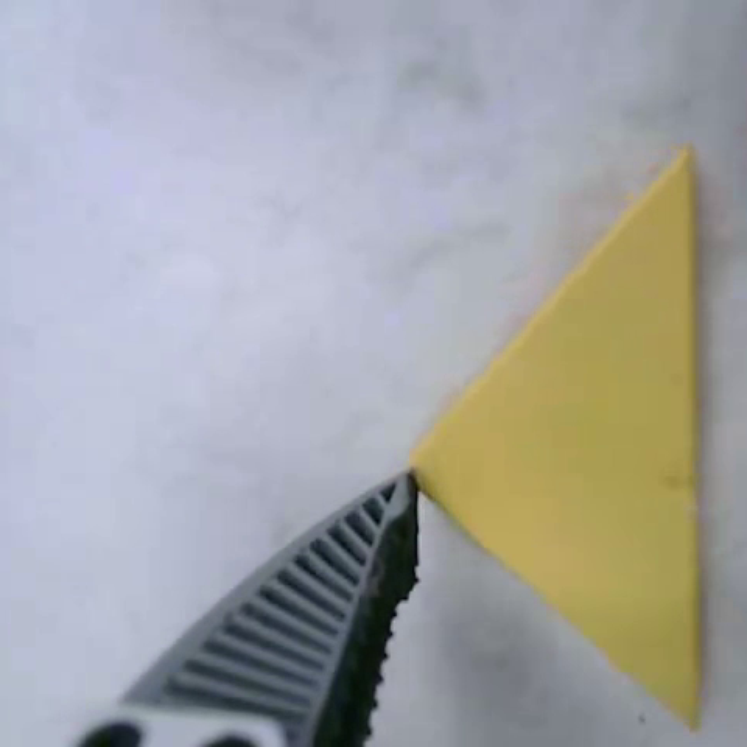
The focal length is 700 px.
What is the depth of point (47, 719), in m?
0.17
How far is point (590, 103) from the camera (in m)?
0.10
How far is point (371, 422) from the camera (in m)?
0.13
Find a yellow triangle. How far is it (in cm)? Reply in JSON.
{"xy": [561, 459], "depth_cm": 11.8}
